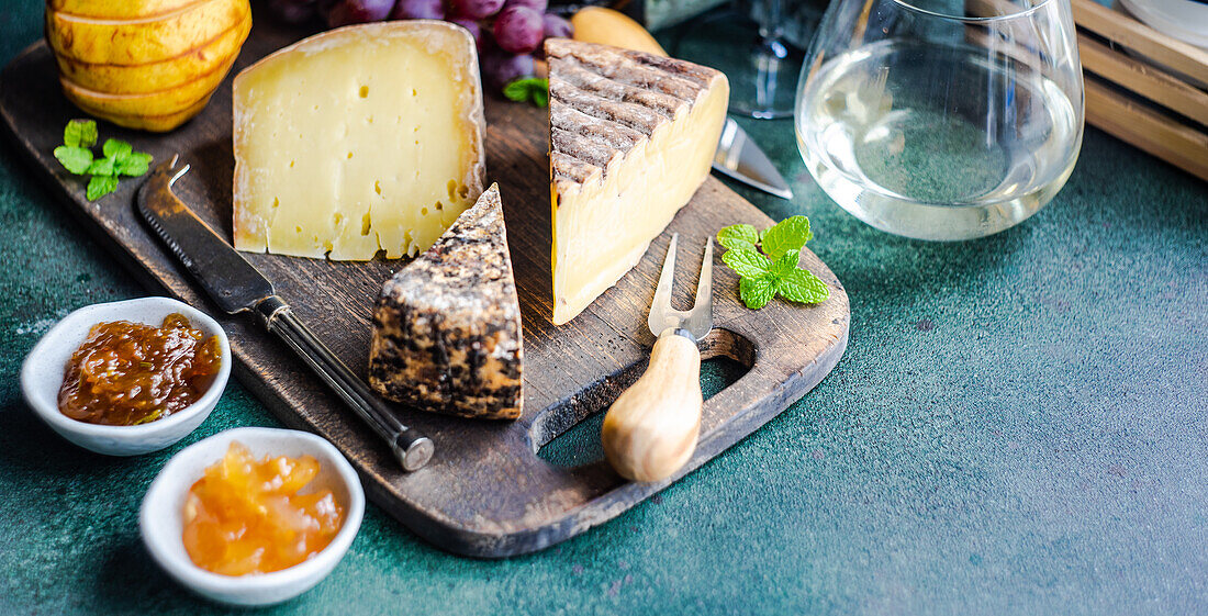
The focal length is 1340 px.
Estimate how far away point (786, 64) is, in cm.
73.0
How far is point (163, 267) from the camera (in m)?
0.575
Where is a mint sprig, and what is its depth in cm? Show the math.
Pixel: (771, 262)
Edge pixels: (719, 231), (826, 298)
Apparent span = √((826 − 719)² + (298 − 231)²) = 126 px
Real span ≈ 5.5 cm
Distance = focal length × real span ÷ apparent span = 1340 × 5.5 ÷ 126 = 58.5 cm
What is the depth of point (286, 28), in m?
0.706
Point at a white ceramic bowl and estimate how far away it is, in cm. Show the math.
Pixel: (263, 584)
Edge pixels: (144, 534), (364, 493)
Apparent span = √((364 − 144)² + (534 − 493)²) = 224 px
Real span ≈ 7.9 cm
Distance = focal length × real span ÷ apparent span = 1340 × 7.9 ÷ 224 = 47.3 cm
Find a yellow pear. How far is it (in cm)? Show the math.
Pixel: (157, 69)
Edge pixels: (63, 79), (246, 37)
Apparent span = √((246 − 63)² + (79 − 37)²) = 188 px
Real span ≈ 8.5 cm
Distance = focal length × real span ÷ apparent span = 1340 × 8.5 ÷ 188 = 60.6 cm
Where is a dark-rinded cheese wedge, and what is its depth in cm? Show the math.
Pixel: (623, 157)
Edge pixels: (574, 316), (651, 56)
Apparent span = √((651 − 574)² + (316 − 56)²) = 271 px
Real span ≈ 11.9 cm
Distance = focal length × real span ÷ apparent span = 1340 × 11.9 ÷ 271 = 58.8 cm
